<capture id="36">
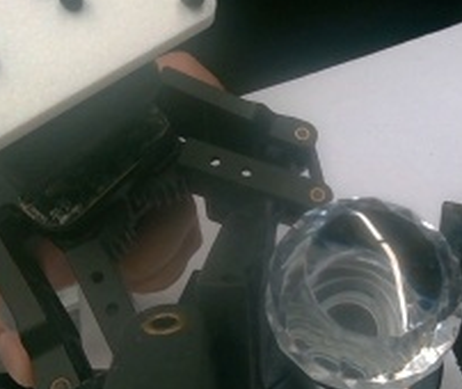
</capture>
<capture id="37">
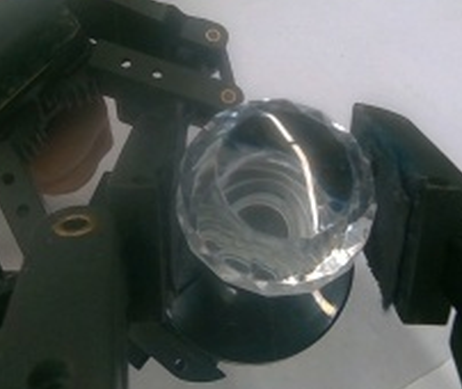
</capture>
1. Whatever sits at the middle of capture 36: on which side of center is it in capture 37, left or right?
left
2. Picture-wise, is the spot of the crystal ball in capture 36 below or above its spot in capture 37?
below
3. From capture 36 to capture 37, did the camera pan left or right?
right
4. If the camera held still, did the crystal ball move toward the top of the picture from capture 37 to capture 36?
no
